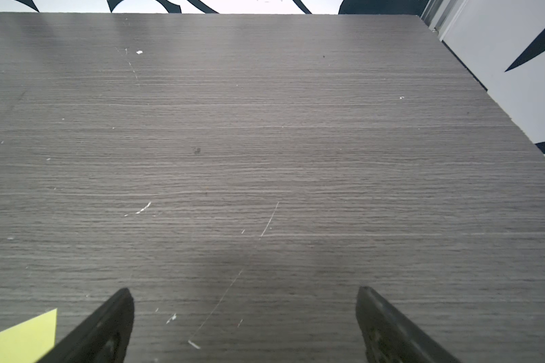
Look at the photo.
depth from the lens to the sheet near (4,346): 122 millimetres
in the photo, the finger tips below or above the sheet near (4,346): Above
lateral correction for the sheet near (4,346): Left
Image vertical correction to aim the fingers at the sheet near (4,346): Down
